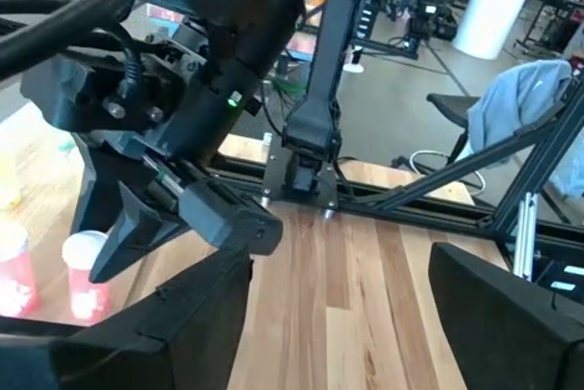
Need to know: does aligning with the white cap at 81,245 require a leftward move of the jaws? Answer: yes
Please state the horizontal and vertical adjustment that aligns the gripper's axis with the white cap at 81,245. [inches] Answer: It's 6.9 in left and 3.2 in down.
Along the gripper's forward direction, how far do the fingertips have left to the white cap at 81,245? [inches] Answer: 6.4 in or so.
